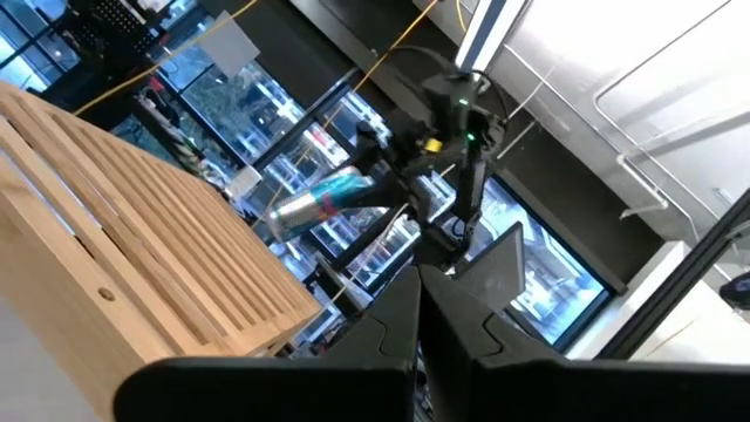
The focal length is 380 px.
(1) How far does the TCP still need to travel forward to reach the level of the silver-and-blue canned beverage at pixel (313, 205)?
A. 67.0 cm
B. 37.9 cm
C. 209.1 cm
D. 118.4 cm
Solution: B
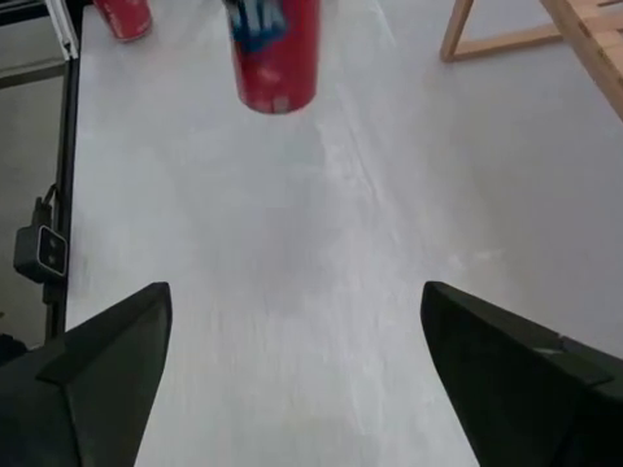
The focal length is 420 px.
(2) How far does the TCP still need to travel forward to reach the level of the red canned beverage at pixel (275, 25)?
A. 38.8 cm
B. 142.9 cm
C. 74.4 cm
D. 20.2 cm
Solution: D
